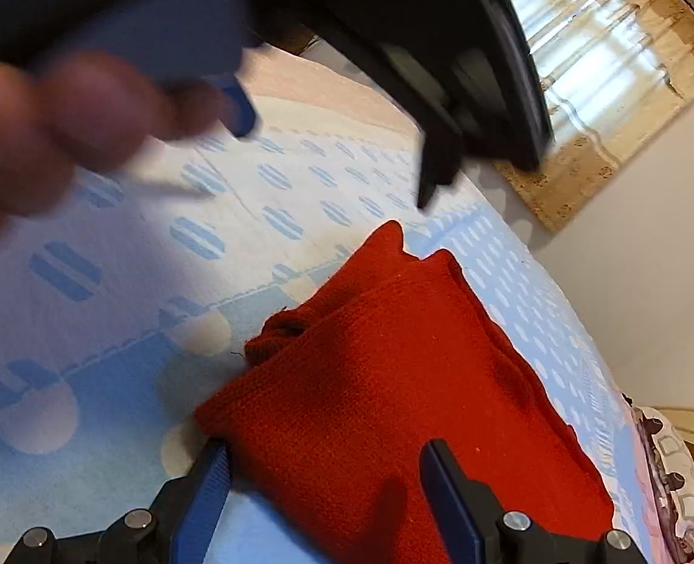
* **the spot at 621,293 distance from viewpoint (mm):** 1726
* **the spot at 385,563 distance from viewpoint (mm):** 101
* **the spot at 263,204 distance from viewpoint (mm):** 230
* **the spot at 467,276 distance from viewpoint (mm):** 411
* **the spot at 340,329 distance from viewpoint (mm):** 152
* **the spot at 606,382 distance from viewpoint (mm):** 793
